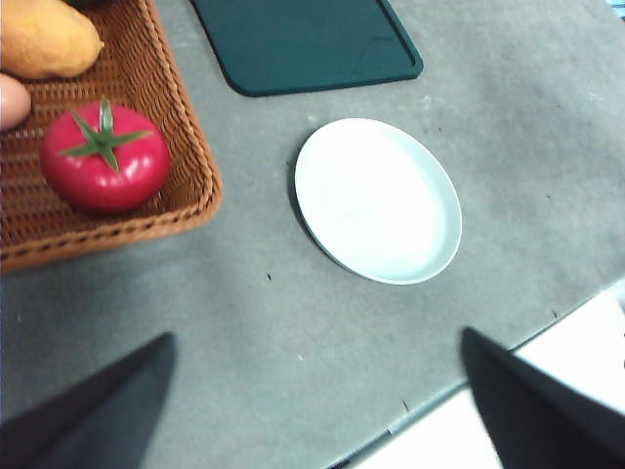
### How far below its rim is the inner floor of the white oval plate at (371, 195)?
~0.5 inches.

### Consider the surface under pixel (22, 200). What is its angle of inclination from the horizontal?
~0°.

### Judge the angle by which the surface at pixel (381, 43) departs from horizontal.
~1°.

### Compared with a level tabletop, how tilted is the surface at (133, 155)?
~16°.

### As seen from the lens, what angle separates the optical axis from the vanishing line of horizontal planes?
~57°.

